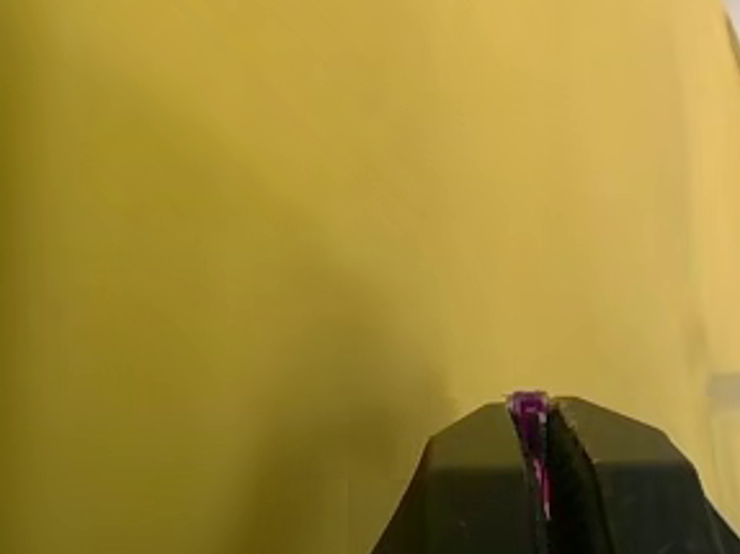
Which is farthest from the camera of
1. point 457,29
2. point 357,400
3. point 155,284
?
point 457,29

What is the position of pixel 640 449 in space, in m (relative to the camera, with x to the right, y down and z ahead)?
(0.022, 0.014, 0.078)

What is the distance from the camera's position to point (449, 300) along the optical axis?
0.143 meters

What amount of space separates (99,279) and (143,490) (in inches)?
0.68

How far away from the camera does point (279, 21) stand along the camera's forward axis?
11.2 cm

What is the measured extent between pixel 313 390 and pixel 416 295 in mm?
31

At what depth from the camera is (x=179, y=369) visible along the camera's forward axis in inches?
3.49

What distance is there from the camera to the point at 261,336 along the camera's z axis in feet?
0.327

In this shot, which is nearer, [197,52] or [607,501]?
[607,501]

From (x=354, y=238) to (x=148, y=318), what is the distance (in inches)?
1.51

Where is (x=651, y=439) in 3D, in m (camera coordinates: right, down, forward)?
(0.023, 0.013, 0.081)

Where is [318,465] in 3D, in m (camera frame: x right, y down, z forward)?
(-0.005, 0.020, 0.104)

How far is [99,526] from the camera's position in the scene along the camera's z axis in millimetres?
77

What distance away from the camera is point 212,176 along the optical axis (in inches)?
3.84

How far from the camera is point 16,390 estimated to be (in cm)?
7.4

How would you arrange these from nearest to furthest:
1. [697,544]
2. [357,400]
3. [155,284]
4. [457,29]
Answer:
[697,544]
[155,284]
[357,400]
[457,29]

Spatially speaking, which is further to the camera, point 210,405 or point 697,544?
point 210,405

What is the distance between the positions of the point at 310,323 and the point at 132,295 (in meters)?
0.027

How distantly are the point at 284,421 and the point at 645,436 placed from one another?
3.6 cm

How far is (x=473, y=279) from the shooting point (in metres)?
0.153

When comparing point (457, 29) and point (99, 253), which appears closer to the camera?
point (99, 253)

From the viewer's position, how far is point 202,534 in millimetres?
86
